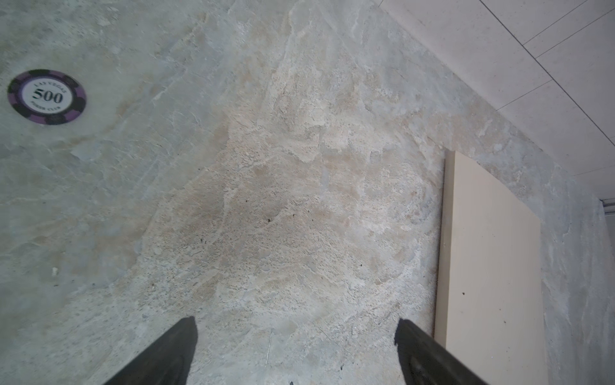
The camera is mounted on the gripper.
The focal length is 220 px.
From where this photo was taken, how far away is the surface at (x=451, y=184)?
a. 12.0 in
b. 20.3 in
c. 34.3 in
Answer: a
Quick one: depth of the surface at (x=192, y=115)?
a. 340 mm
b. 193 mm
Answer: b
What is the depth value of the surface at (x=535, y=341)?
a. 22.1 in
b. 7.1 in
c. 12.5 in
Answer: c
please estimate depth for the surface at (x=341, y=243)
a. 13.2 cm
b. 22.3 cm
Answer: b
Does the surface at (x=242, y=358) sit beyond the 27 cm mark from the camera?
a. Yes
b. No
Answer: b
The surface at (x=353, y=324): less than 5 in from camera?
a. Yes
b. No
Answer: b
